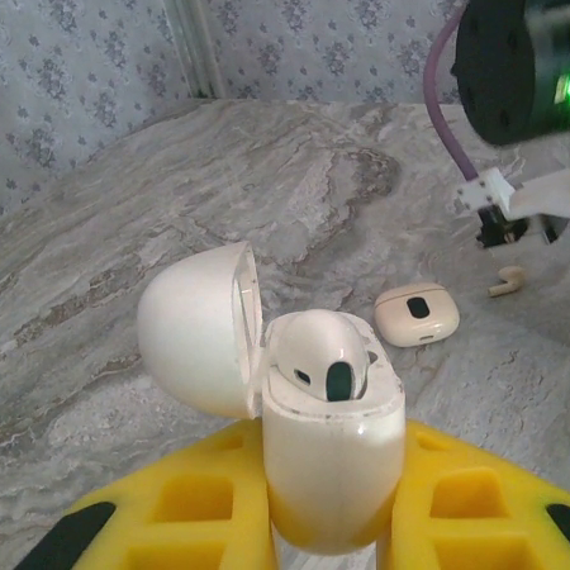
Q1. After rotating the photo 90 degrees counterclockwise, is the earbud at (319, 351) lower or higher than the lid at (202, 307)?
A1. Higher

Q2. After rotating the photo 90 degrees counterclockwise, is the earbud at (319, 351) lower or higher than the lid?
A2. Higher

